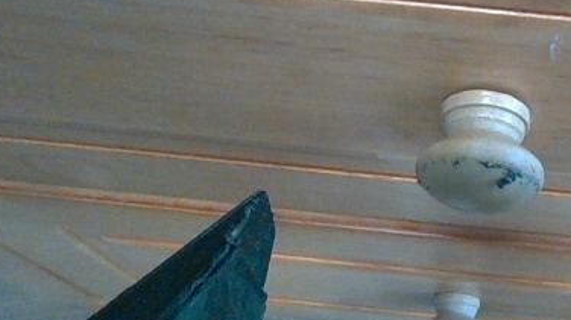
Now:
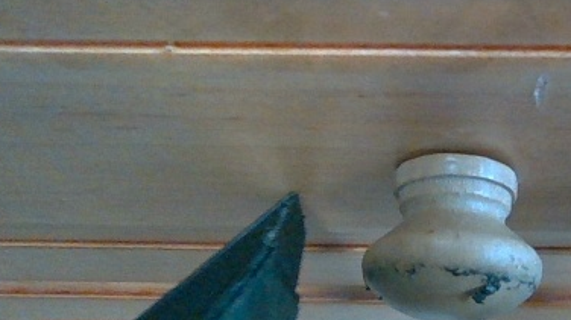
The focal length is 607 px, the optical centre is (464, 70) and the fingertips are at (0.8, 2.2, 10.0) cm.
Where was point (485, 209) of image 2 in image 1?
[507, 131]
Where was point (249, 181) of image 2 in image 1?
[332, 103]
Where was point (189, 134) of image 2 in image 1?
[303, 55]
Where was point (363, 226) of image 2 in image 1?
[407, 152]
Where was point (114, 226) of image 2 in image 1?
[213, 139]
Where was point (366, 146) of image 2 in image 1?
[426, 80]
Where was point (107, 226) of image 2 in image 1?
[207, 139]
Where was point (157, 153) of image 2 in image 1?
[273, 74]
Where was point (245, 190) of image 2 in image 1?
[326, 111]
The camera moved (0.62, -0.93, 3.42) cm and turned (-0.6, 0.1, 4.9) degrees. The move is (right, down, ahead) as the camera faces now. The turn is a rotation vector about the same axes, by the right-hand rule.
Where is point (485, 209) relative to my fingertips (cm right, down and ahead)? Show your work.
In image 1: (507, 131)
Lens distortion: small
Without the rotation = (507, 131) rotated by (0.6, -0.1, -4.9) degrees = (511, 121)
Disparity in y = 121 - 209 = -88 px
Pixels from centre = 121 - 70 = 51 px
Depth = (focal length · move down - pixels from centre · move ahead) / disparity = (607 · (-0.93) - 51 · 3.42) / (-88) = (-564.51 - 174.42) / (-88) = -738.93 / (-88) = 8.4 cm
Right of the camera = (x - centre x) · depth / focal length = (485 - 464) · 8.4 / 607 = 0.3 cm
Down from the camera = (y - centre y) · depth / focal length = (209 - 70) · 8.4 / 607 = 1.9 cm
Offset = (right, down, depth) - fingertips = (0.3, 1.9, 8.4) - (0.8, 2.2, 10.0) = (-0.5, -0.3, -1.6) cm
Would closing now pinch that exact spot? maybe
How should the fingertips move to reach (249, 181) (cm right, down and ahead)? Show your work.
In image 1: (332, 103)
Lens distortion: small
Without the rotation = (332, 103) rotated by (0.6, -0.1, -4.9) degrees = (334, 108)
Disparity in x = 334 - 249 = 85 px
Pixels from centre = 334 - 464 = -130 px
Depth = (focal length · move right - pixels from centre · move ahead) / disparity = (607 · 0.62 - (-130) · 3.42) / 85 = (376.34 - (-444.6)) / 85 = 820.94 / 85 = 9.7 cm
Right of the camera = (x - centre x) · depth / focal length = (249 - 464) · 9.7 / 607 = -3.4 cm
Down from the camera = (y - centre y) · depth / focal length = (181 - 70) · 9.7 / 607 = 1.8 cm
Offset = (right, down, depth) - fingertips = (-3.4, 1.8, 9.7) - (0.8, 2.2, 10.0) = (-4.2, -0.4, -0.3) cm
Would closing now pinch that exact spot? maybe
